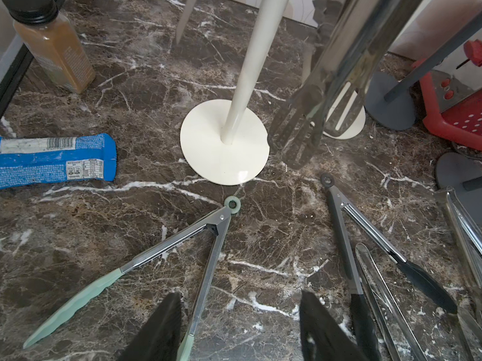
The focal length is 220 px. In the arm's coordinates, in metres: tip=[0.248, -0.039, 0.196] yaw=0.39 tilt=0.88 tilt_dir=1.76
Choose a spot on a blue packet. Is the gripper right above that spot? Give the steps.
Blue packet: pixel (71, 158)
Spot straight below the gripper: (205, 288)
Error right in the picture ≈ -0.171 m
Error up in the picture ≈ 0.137 m
Picture right, in the arm's axes = (cos(yaw), sin(yaw)) = (cos(0.39), sin(0.39)) = (0.925, 0.380)
Picture up, in the arm's axes = (-sin(yaw), cos(yaw)) = (-0.380, 0.925)
Move = error right * picture right + error up * picture up = -0.171 * (0.925, 0.380) + 0.137 * (-0.380, 0.925) = (-0.210, 0.062) m
New position = tip + move = (0.248, -0.039) + (-0.210, 0.062) = (0.038, 0.023) m
Distance to move = sqrt((-0.210)^2 + 0.062^2) = 0.219 m
Lined up (within 0.02 m)? 0.219 >= 0.02, so no
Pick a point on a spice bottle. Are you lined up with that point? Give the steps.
Spice bottle: pixel (43, 26)
Spot straight below the gripper: (205, 288)
Error right in the picture ≈ -0.191 m
Error up in the picture ≈ 0.241 m
Picture right, in the arm's axes = (cos(yaw), sin(yaw)) = (cos(0.39), sin(0.39)) = (0.925, 0.380)
Picture up, in the arm's axes = (-sin(yaw), cos(yaw)) = (-0.380, 0.925)
Move = error right * picture right + error up * picture up = -0.191 * (0.925, 0.380) + 0.241 * (-0.380, 0.925) = (-0.268, 0.150) m
New position = tip + move = (0.248, -0.039) + (-0.268, 0.150) = (-0.020, 0.111) m
Distance to move = sqrt((-0.268)^2 + 0.150^2) = 0.307 m
Lined up (within 0.02 m)? 0.307 >= 0.02, so no
